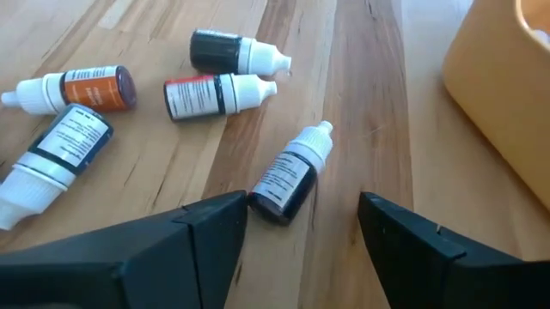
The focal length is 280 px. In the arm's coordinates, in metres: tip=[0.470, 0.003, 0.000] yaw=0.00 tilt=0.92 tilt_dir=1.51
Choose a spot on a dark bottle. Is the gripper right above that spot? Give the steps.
Dark bottle: at (278, 196)
Going straight down, the gripper lands at: (307, 202)
Offset right in the picture ≈ -0.012 m
Offset up in the picture ≈ -0.002 m
Picture right, in the arm's axes = (cos(yaw), sin(yaw)) = (cos(0.00), sin(0.00)) = (1.000, 0.000)
Picture up, in the arm's axes = (-sin(yaw), cos(yaw)) = (0.000, 1.000)
Move = offset right × picture right + offset up × picture up = -0.012 × (1.000, 0.000) + (-0.002) × (0.000, 1.000) = (-0.012, -0.002) m
New position = tip + move = (0.470, 0.003) + (-0.012, -0.002) = (0.458, 0.001) m
Distance to move = √((-0.012)² + (-0.002)²) = 0.012 m
Lined up (within 0.02 m)? 0.012 < 0.02, so yes
